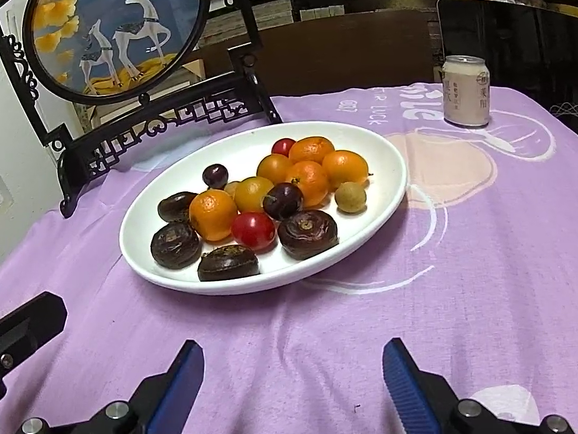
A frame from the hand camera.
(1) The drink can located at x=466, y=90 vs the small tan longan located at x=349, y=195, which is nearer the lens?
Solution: Closer: the small tan longan
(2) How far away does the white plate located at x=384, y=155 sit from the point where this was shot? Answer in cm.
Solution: Looks like 27.4cm.
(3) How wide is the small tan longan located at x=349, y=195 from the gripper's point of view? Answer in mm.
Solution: Something like 25mm.
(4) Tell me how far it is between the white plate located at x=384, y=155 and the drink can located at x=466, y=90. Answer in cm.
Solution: I'd say 17.7cm.
